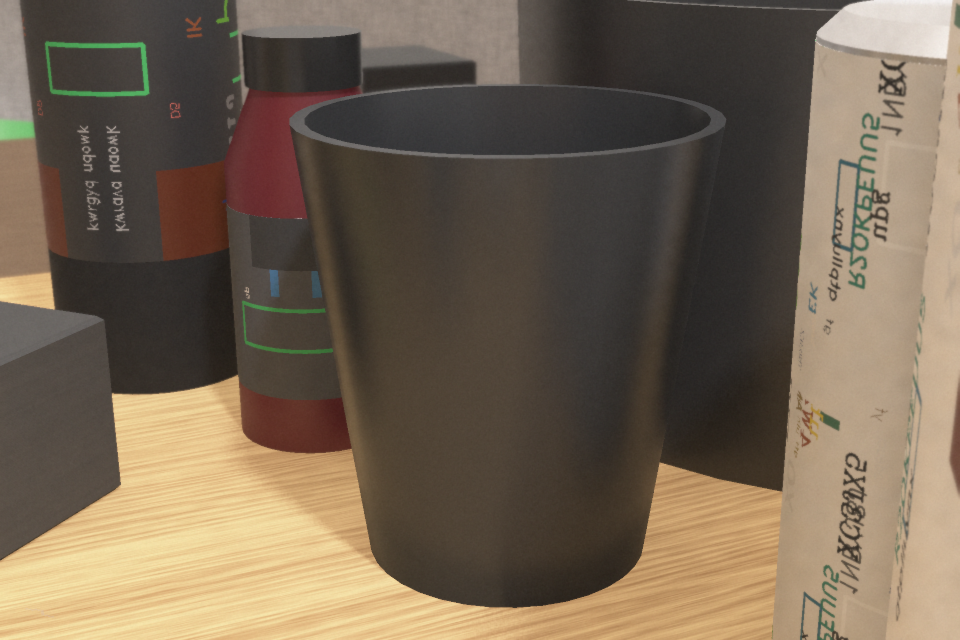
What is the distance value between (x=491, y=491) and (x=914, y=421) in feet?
0.31

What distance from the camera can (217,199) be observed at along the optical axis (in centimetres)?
38.0

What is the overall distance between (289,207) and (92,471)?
7.9 centimetres

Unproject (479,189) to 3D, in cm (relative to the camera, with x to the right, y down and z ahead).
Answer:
(0.0, -2.3, 23.1)

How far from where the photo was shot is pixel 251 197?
0.33m

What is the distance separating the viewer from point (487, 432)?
0.829 ft

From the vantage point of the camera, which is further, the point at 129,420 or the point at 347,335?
the point at 129,420

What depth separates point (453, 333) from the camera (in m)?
0.24

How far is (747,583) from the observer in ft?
0.92

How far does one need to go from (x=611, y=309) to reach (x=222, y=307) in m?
0.17

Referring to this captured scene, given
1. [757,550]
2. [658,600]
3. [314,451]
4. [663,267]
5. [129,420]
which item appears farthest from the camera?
[129,420]

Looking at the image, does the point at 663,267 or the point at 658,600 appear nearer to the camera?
the point at 663,267

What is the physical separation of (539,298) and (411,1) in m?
3.92

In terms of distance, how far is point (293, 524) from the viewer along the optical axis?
0.31 meters

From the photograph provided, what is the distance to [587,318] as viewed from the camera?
244mm

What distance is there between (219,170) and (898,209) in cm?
23.2

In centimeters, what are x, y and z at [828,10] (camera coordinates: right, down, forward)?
(7.4, -6.6, 28.2)

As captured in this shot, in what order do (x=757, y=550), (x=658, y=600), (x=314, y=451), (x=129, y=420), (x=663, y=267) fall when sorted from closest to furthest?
(x=663, y=267)
(x=658, y=600)
(x=757, y=550)
(x=314, y=451)
(x=129, y=420)

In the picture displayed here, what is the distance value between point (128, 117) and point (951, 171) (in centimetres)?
25.1

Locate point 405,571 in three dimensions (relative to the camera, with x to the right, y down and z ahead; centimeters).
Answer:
(-1.6, 5.3, 27.7)

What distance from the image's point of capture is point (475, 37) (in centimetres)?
397.6

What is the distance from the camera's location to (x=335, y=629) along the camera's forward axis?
26.3cm
